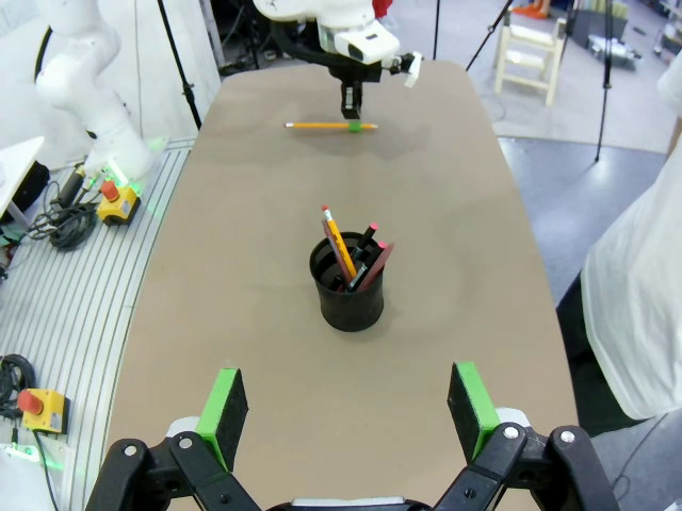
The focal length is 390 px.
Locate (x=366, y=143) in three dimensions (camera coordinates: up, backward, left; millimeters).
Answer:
(229, -686, -45)

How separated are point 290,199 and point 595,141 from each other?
2.399 metres

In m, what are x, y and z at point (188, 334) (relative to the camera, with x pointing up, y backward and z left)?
(-0.092, -0.497, 0.210)

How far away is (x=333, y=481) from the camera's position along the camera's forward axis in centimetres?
38.2

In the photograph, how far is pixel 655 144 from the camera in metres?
2.060

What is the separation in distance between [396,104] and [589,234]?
4.865 feet

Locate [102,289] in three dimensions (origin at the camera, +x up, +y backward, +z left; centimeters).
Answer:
(-4.5, -71.4, 50.7)

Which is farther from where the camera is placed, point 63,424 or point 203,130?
point 203,130

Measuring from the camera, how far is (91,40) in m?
0.591

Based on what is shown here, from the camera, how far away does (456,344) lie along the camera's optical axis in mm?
461

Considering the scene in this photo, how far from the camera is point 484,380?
43.1 cm

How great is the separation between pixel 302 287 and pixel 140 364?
0.833ft

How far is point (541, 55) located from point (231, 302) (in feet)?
11.305

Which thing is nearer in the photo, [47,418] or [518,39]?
[47,418]

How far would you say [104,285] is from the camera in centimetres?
71.8

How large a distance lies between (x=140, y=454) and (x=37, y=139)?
1.317 metres

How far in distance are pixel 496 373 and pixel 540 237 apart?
4.909 ft

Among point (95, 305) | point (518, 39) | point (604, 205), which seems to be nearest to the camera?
point (95, 305)

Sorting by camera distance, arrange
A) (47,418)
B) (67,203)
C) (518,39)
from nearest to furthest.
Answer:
(47,418)
(67,203)
(518,39)

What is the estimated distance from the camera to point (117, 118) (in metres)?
0.755

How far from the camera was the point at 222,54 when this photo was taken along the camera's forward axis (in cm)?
264.6

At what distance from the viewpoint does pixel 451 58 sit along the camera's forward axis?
2.654 m

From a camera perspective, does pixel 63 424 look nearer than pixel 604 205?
Yes
